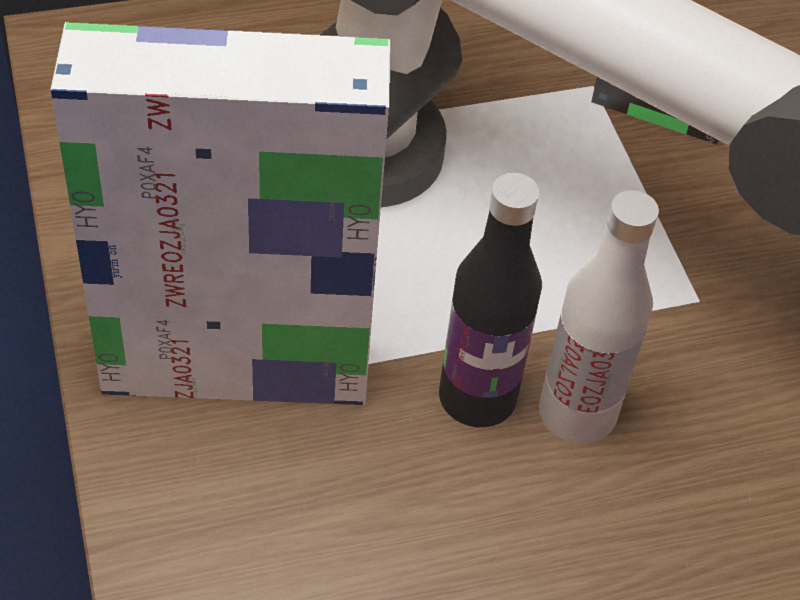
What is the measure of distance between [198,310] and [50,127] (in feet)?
1.089

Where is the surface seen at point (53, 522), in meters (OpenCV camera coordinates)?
(-0.481, 0.309, 2.079)

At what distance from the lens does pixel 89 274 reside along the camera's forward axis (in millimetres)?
1000

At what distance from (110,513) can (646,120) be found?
58.8 centimetres

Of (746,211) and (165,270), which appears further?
(746,211)

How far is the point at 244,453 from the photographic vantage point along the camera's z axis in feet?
3.581

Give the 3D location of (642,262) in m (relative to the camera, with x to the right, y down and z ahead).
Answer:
(0.158, -0.024, 0.979)

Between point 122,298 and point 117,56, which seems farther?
point 122,298

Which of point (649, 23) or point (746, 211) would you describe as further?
point (746, 211)

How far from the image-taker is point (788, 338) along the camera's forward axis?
3.897ft

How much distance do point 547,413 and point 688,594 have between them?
0.166 meters

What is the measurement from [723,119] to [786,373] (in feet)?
0.847

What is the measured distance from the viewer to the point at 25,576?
202.7 cm

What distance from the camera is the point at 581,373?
3.440 feet

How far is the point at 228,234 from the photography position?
0.967 meters

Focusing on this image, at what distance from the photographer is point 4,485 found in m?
2.110

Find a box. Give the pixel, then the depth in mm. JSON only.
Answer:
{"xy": [225, 207], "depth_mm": 946}

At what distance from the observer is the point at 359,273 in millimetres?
998
